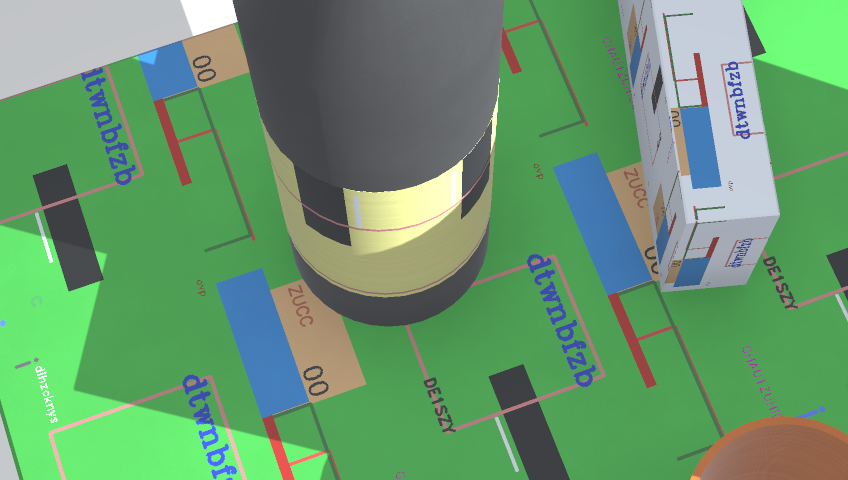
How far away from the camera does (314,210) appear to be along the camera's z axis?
2.111ft

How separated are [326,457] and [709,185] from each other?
0.198 meters

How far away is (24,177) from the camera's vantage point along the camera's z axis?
77.9 centimetres

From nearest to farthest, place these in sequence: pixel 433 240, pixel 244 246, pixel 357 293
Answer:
pixel 433 240 → pixel 357 293 → pixel 244 246

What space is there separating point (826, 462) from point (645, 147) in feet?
0.593

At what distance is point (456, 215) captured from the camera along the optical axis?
0.657 m

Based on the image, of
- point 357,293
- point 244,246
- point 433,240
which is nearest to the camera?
point 433,240

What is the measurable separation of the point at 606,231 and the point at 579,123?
5.4cm

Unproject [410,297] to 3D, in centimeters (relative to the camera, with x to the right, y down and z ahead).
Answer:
(-0.6, 2.4, 71.9)

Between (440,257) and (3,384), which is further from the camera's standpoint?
(3,384)

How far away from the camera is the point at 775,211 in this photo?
26.70 inches

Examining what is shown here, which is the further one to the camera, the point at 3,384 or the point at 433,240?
the point at 3,384

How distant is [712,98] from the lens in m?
0.695

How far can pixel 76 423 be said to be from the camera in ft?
2.424

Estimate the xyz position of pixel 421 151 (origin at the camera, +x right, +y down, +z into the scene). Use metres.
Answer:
(-0.001, -0.030, 0.582)

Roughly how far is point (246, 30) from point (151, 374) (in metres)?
0.247

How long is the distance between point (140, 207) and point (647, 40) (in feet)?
0.774

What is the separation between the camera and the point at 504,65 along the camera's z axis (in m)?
0.796

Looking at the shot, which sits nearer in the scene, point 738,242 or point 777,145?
point 738,242

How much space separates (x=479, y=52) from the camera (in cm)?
54.5

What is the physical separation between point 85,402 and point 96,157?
114 mm

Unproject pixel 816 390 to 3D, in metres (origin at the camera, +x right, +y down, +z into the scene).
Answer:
(0.168, 0.064, 0.740)

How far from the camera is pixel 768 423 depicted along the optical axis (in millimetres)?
623
